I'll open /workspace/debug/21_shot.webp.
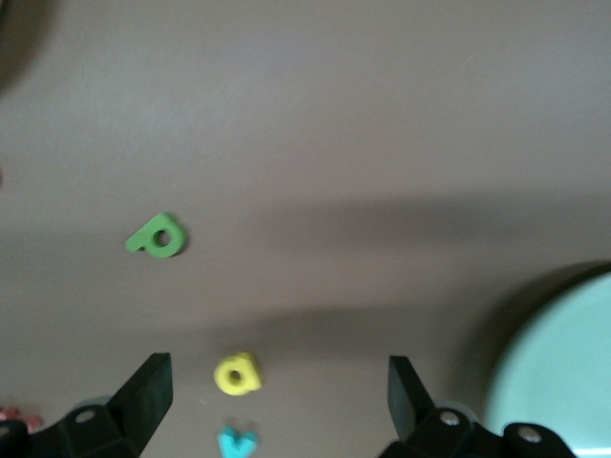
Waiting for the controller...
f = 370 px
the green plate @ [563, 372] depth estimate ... 23.4 centimeters
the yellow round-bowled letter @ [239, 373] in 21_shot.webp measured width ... 3.0 centimeters
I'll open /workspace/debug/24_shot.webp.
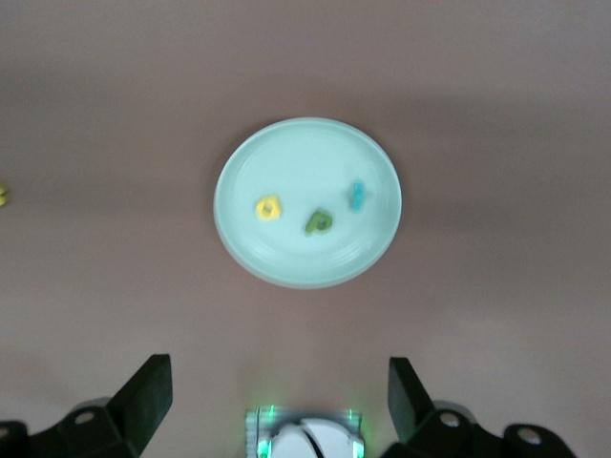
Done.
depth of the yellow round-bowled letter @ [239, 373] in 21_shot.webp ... 24.6 centimeters
